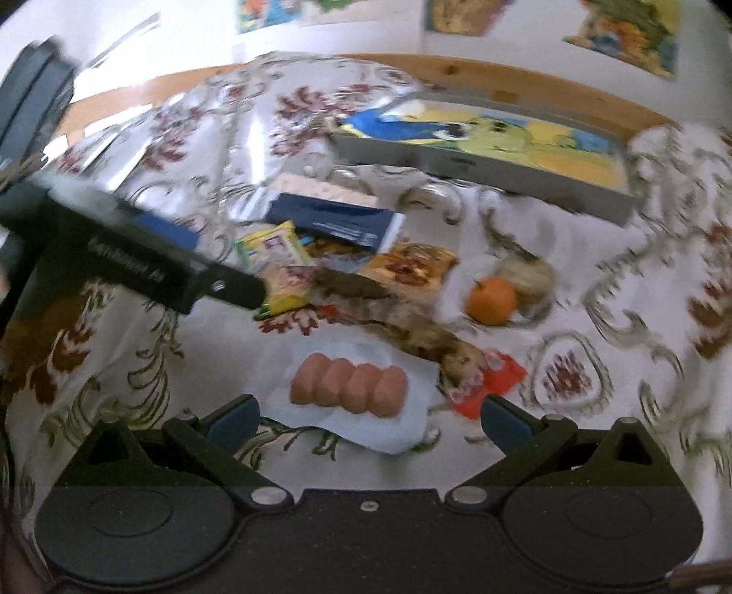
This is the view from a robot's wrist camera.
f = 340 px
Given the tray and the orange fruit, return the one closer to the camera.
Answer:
the orange fruit
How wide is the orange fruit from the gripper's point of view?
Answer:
approx. 3.5 centimeters
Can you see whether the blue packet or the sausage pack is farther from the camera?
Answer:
the blue packet
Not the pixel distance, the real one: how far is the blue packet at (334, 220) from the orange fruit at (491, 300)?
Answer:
approx. 16.4 centimeters
